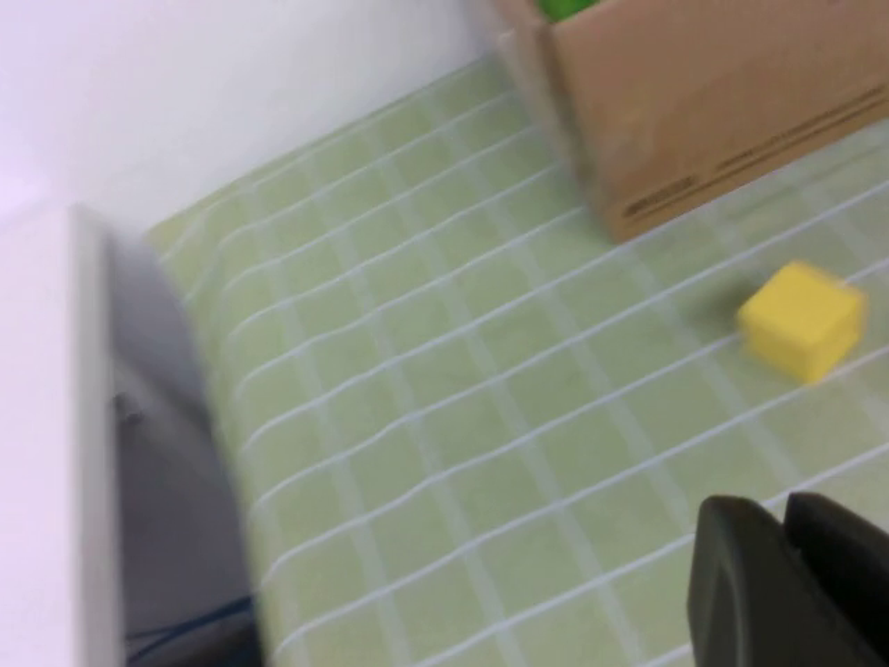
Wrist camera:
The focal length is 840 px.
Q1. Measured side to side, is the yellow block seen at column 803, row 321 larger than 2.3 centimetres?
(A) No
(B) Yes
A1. B

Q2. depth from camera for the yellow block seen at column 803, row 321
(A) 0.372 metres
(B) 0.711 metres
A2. A

